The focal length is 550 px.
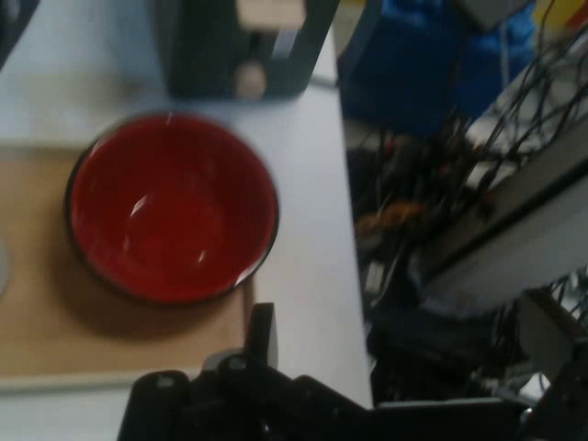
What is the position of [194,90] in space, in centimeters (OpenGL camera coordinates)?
(-9.2, 11.9, -51.0)

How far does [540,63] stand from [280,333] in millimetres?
1286

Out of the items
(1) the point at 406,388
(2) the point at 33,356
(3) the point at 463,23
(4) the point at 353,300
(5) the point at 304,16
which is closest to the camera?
(2) the point at 33,356

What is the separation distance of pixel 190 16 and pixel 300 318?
258 mm

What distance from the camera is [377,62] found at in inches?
43.60

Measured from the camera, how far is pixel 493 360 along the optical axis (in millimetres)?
860

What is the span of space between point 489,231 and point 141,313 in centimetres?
43.9

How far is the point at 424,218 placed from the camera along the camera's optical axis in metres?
0.837

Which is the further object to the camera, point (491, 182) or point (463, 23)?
point (463, 23)

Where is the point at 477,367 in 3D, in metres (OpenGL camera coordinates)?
(0.276, -0.225, -0.848)

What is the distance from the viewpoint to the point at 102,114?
1.654 ft

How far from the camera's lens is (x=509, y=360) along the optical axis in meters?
0.867

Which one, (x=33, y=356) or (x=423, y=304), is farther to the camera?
(x=423, y=304)

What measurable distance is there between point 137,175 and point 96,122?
0.084 metres

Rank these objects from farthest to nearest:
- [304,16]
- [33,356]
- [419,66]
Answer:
[419,66]
[304,16]
[33,356]

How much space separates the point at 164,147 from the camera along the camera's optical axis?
0.456 m

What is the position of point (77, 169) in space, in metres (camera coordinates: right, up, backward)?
(-0.157, 0.037, -0.406)

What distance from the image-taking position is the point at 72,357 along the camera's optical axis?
1.356 feet

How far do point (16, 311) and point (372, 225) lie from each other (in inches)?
21.82

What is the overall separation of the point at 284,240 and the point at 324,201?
2.32 inches

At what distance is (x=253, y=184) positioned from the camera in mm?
455

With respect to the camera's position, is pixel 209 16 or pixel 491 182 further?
pixel 491 182

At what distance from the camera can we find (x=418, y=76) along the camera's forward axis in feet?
3.679
